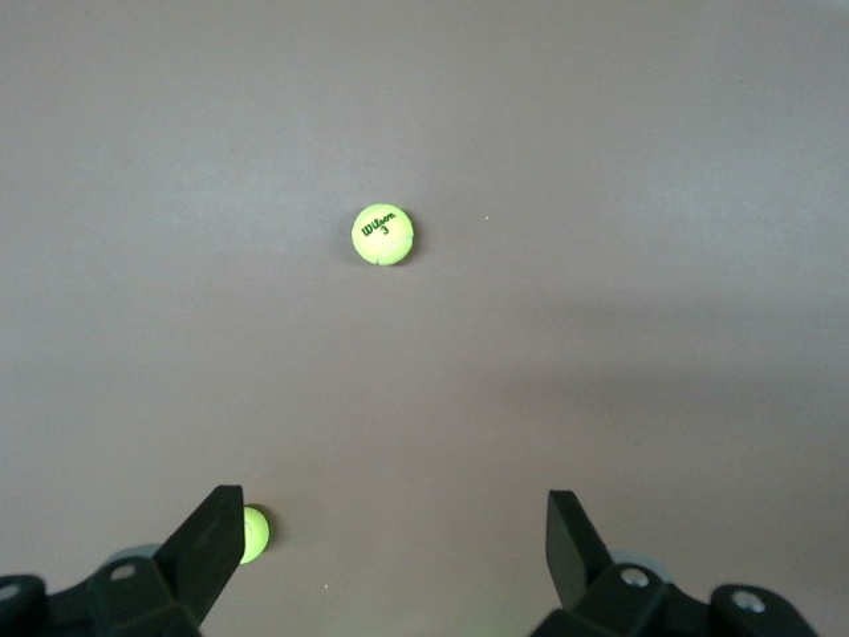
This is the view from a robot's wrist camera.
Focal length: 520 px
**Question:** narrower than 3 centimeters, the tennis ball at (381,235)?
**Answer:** No

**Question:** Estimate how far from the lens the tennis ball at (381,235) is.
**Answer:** 56 centimeters

